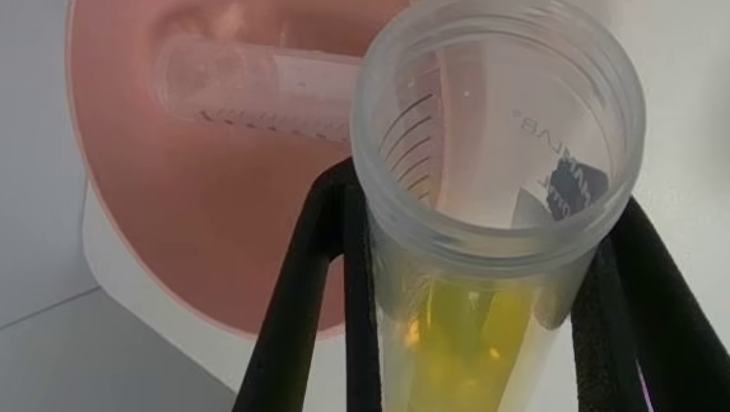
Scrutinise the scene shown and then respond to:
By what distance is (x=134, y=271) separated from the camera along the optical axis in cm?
41.7

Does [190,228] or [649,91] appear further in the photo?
[190,228]

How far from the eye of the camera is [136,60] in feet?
0.990

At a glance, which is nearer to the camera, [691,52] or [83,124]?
[691,52]

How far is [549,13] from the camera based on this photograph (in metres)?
0.108

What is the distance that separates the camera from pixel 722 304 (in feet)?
0.850

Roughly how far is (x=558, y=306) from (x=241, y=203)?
0.705 ft

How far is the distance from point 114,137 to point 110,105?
0.011 metres

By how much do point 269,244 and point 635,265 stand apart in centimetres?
21.3

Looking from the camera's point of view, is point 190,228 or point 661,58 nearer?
point 661,58

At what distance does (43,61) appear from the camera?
36.0 centimetres

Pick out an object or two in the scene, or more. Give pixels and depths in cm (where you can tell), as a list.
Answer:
- pink bowl (190, 194): 31.0 cm
- clear tube (255, 91)

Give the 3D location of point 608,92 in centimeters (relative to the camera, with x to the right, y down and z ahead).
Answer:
(3.2, -1.5, 10.7)

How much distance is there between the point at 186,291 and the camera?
0.944 ft

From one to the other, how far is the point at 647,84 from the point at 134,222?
0.181 m

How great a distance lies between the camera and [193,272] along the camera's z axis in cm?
29.3

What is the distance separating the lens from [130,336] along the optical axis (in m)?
0.497

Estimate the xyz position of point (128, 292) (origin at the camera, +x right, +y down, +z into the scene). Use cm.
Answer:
(-12.0, 4.4, 42.4)
